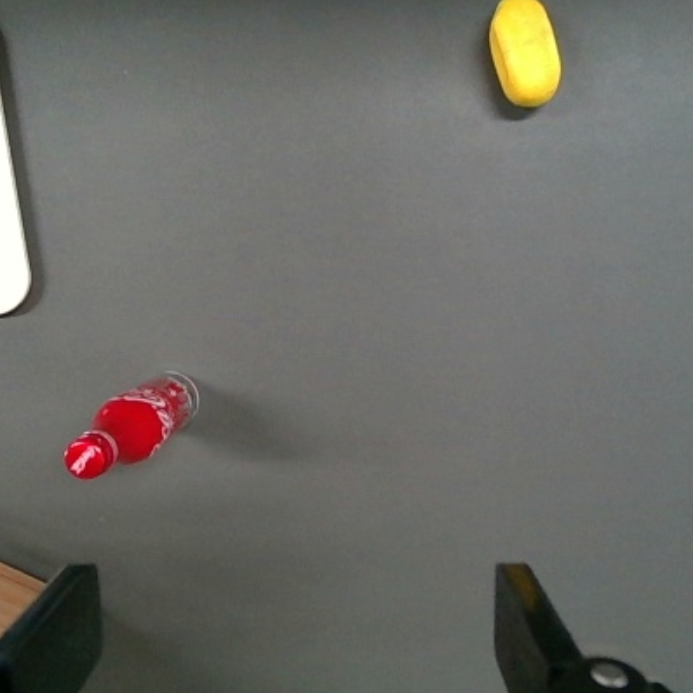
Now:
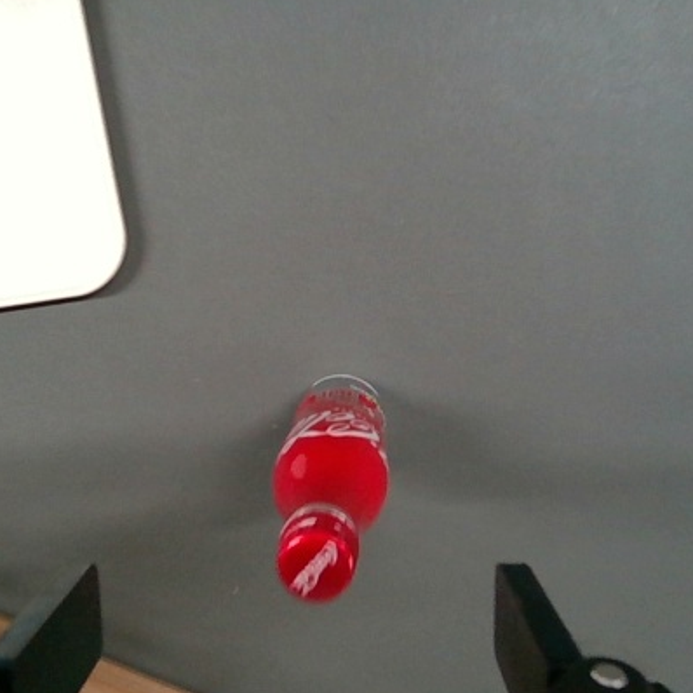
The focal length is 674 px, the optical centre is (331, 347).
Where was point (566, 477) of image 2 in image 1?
[321, 445]
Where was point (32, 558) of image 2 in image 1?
out of view
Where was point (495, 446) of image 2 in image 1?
[272, 422]
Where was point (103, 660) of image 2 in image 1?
[8, 564]
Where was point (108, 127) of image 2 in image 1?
[21, 206]
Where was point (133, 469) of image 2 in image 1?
[32, 431]
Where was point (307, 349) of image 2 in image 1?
[148, 353]
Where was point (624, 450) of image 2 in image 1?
[359, 427]
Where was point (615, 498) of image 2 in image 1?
[354, 460]
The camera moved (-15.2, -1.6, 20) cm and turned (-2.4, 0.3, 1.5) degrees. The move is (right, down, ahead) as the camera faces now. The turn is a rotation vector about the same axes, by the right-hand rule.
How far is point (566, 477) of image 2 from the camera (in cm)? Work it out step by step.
Same point in image 1: (321, 445)
Lens distortion: small
Without the rotation = (321, 445) rotated by (2.4, -0.3, -1.5) degrees = (320, 417)
Disparity in x = 320 - 566 = -246 px
Pixels from centre = 320 - 331 = -11 px
Depth = (focal length × move right - pixels from centre × move ahead) / disparity = (674 × (-15.2) - (-11) × 20) / (-246) = (-10244.8 - (-220)) / (-246) = -10024.8 / (-246) = 40.8 cm
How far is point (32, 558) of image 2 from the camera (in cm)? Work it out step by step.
Same point in image 1: out of view, so can't triangulate
Depth by eye ≈ 42.4 cm
